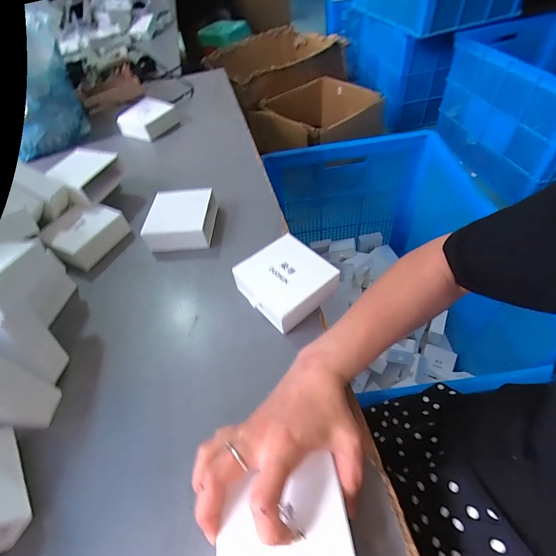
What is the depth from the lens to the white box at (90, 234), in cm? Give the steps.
Opposite edges: (61, 260), (116, 209)
Physical span across the line of sight ≈ 11.4 cm
Span in the image = √((116 − 61)² + (260 − 209)²) = 75 px
Focal length ≈ 320 px
Distance from the camera = focal length × physical span ÷ span in the image = 320 × 11.4 ÷ 75 = 48.6 cm
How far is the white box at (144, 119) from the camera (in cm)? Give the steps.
Opposite edges: (124, 136), (173, 103)
Physical span across the line of sight ≈ 13.0 cm
Span in the image = √((173 − 124)² + (136 − 103)²) = 59 px
Distance from the camera = focal length × physical span ÷ span in the image = 320 × 13.0 ÷ 59 = 70.5 cm
